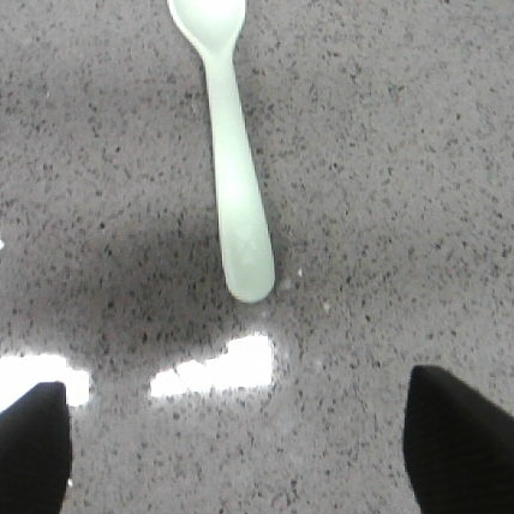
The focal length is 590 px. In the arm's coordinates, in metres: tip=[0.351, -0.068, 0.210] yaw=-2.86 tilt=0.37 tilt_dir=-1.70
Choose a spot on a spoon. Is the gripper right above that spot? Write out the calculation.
Spoon: pixel (209, 23)
Going straight down, the gripper lands at: (181, 321)
Offset right in the image ≈ 0.011 m
Offset up in the image ≈ 0.124 m
Image right, in the arm's axes = (cos(yaw), sin(yaw)) = (cos(-2.86), sin(-2.86)) = (-0.961, -0.278)
Image up, in the arm's axes = (-sin(yaw), cos(yaw)) = (0.278, -0.961)
Move = offset right * image right + offset up * image up = 0.011 * (-0.961, -0.278) + 0.124 * (0.278, -0.961) = (0.024, -0.122) m
Target = tip + move = (0.351, -0.068) + (0.024, -0.122) = (0.375, -0.190) m
Length of the move = sqrt(0.024^2 + (-0.122)^2) = 0.124 m
Lined up (within 0.02 m)? 0.124 >= 0.02, so no
